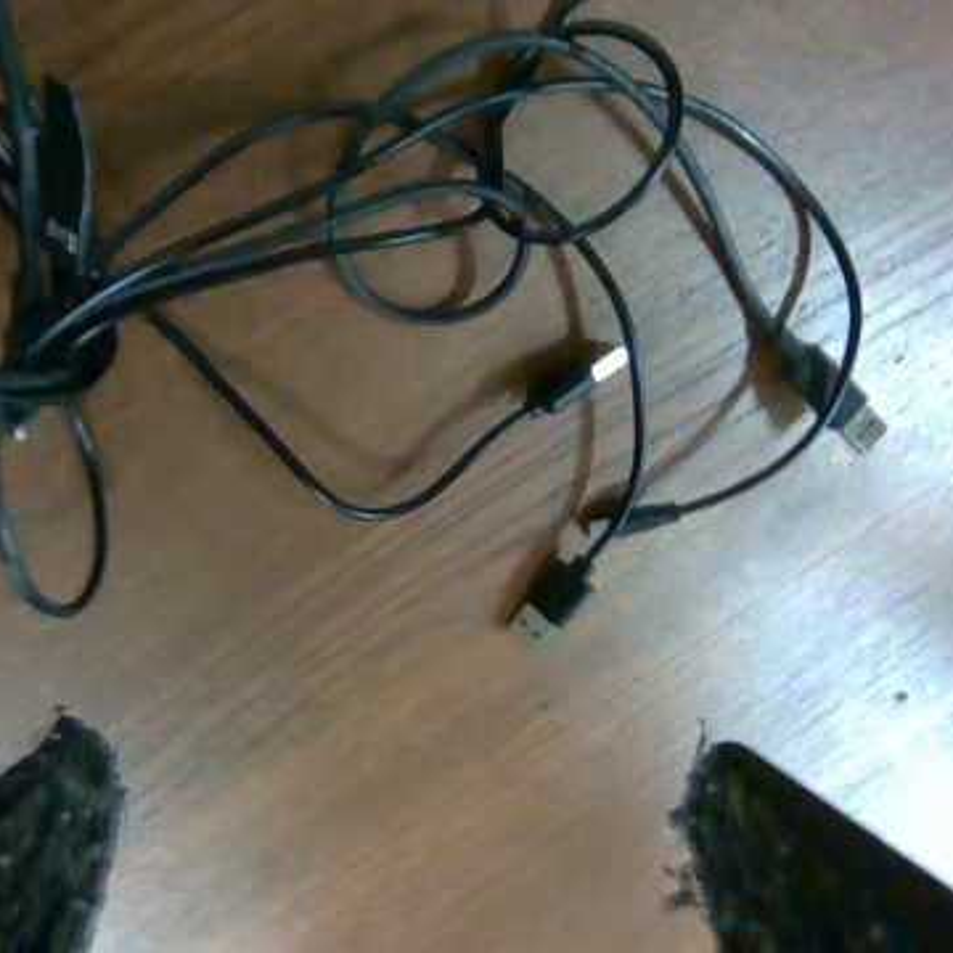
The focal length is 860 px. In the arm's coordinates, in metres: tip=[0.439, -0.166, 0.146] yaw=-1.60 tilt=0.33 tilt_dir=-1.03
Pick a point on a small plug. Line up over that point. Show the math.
Small plug: pixel (559, 594)
Going straight down, the gripper lands at: (265, 452)
Error right in the image ≈ 0.092 m
Error up in the image ≈ -0.052 m
Image right, in the arm's axes = (cos(yaw), sin(yaw)) = (cos(-1.60), sin(-1.60)) = (-0.029, -1.000)
Image up, in the arm's axes = (-sin(yaw), cos(yaw)) = (1.000, -0.029)
Move = error right · image right + error up · image up = 0.092 · (-0.029, -1.000) + (-0.052) · (1.000, -0.029) = (-0.055, -0.090) m
Target = tip + move = (0.439, -0.166) + (-0.055, -0.090) = (0.384, -0.256) m
Distance to move = √((-0.055)² + (-0.090)²) = 0.105 m
Lined up already (within 0.02 m)? 0.105 ≥ 0.02, so no
